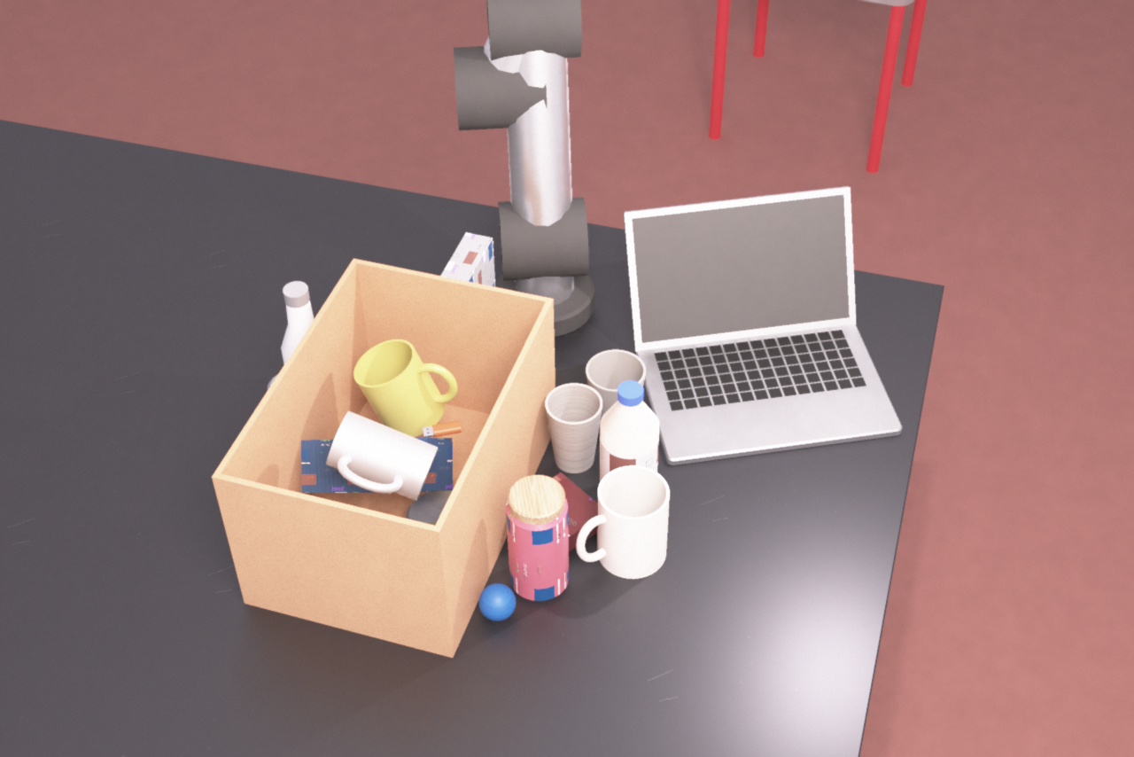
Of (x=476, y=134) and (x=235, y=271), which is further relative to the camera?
(x=476, y=134)

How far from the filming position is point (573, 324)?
2.091 metres

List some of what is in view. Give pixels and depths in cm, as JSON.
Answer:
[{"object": "laptop", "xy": [752, 326], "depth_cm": 207.1}]

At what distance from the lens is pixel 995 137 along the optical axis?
11.778 feet

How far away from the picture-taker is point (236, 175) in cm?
237.0

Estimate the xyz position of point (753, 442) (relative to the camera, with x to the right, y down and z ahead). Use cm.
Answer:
(23.8, 8.2, 193.2)

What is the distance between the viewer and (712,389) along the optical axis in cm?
200.1

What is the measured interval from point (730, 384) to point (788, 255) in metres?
0.198

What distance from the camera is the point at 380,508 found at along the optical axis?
6.142ft

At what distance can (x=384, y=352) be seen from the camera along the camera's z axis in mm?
1845

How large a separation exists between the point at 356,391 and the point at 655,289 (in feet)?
1.381

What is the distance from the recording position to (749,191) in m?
3.453

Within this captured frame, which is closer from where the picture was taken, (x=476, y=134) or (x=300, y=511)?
(x=300, y=511)

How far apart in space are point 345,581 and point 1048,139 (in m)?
2.483

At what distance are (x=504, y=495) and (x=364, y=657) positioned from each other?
0.247m

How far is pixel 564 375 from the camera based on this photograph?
2030 mm

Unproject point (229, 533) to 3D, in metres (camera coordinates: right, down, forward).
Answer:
(-0.375, 0.172, 1.683)

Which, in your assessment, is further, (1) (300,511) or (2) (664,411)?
(2) (664,411)
